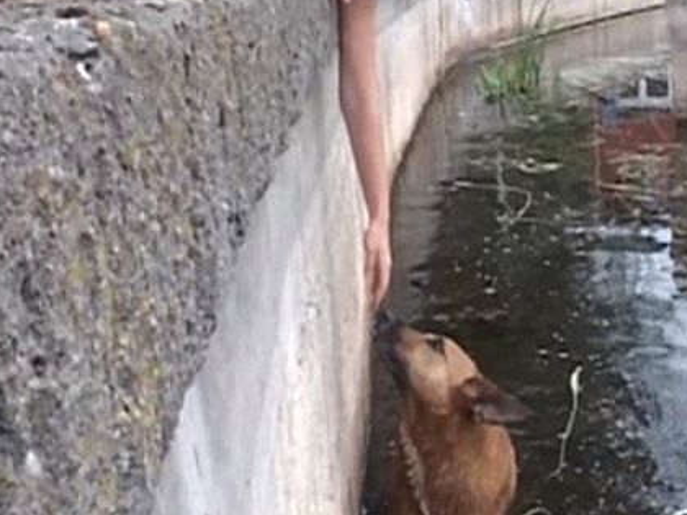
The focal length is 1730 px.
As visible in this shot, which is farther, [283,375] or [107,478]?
[283,375]

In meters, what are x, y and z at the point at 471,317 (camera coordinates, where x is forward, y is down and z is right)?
(8.57, 0.30, 0.64)

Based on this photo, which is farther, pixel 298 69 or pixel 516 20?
pixel 516 20

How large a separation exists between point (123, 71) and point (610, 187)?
10795 mm

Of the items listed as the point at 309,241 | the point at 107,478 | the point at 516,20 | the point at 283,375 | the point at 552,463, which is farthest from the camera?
the point at 516,20

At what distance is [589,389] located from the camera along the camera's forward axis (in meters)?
7.32

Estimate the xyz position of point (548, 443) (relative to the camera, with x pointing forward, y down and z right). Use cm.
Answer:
(663, 72, 79)

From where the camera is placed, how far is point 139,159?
161cm

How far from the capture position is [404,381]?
537cm

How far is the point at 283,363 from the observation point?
132 inches

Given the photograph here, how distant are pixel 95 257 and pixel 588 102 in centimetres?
1603

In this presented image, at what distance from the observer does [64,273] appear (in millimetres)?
1292

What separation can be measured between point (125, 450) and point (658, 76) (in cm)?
1854

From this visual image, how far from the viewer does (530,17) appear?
2695 cm

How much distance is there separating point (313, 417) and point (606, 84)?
1543cm

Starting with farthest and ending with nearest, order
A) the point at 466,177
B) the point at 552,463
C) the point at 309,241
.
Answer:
the point at 466,177
the point at 552,463
the point at 309,241

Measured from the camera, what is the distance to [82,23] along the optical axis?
5.32 feet

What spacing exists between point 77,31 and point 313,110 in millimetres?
3060

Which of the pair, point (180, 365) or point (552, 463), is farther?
point (552, 463)

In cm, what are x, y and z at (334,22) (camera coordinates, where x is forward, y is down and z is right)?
(473, -64, -2)

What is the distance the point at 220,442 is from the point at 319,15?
199 centimetres

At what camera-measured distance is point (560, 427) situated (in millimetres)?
6810

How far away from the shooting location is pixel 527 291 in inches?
357
